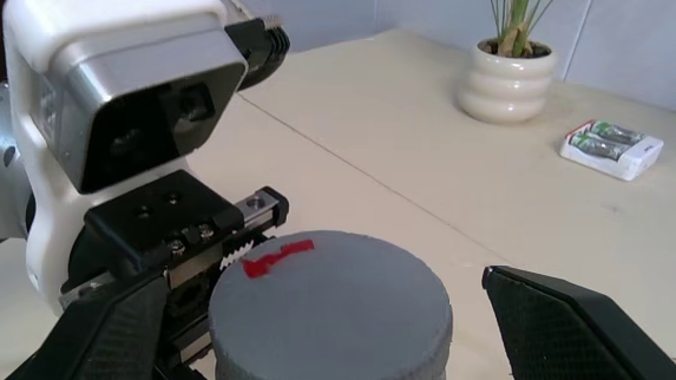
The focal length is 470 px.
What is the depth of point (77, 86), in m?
0.090
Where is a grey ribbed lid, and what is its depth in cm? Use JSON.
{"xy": [327, 318], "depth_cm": 8.9}
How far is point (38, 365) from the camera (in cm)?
6.3
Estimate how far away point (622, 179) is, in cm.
44.9
